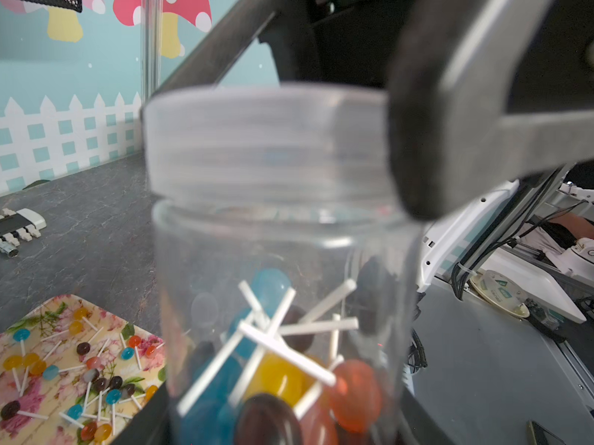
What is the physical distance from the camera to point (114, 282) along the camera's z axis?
0.40 meters

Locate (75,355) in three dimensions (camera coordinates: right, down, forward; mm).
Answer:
(-285, 159, 302)

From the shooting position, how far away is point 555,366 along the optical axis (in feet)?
2.02

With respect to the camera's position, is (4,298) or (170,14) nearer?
(4,298)

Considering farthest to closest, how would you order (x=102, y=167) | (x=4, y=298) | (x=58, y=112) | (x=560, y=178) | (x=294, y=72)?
(x=102, y=167)
(x=560, y=178)
(x=58, y=112)
(x=4, y=298)
(x=294, y=72)

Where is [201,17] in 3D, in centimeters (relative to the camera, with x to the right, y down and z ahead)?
(-25.3, -50.5, 62.4)

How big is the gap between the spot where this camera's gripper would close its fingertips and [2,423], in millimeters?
357

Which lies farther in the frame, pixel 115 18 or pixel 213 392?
pixel 115 18

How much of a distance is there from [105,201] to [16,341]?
12.43 inches

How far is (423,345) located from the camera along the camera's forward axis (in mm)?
528

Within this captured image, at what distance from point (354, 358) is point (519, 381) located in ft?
2.27

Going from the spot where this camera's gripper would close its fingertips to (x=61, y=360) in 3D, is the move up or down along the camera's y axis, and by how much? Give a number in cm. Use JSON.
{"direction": "down", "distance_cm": 11.3}

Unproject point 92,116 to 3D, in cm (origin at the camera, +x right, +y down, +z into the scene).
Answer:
(-53.1, -25.9, 60.0)

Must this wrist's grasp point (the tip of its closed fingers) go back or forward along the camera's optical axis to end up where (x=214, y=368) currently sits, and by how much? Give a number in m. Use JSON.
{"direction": "back", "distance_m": 0.040}

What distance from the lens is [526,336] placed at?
66.5cm

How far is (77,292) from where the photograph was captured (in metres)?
0.36

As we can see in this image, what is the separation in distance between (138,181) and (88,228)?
0.672 feet

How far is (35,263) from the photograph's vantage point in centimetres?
37.2

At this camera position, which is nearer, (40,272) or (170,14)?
(40,272)

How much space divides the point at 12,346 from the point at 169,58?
0.71 m

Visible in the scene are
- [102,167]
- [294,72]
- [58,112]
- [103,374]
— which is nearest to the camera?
[294,72]

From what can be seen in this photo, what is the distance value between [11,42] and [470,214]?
824 millimetres

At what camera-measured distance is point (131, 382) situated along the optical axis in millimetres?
304

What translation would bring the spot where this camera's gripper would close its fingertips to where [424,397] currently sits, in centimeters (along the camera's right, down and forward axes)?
(21.6, 22.4, 34.2)

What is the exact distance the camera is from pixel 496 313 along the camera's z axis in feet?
2.29

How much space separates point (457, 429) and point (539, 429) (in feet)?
0.53

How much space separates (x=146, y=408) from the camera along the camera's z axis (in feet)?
0.20
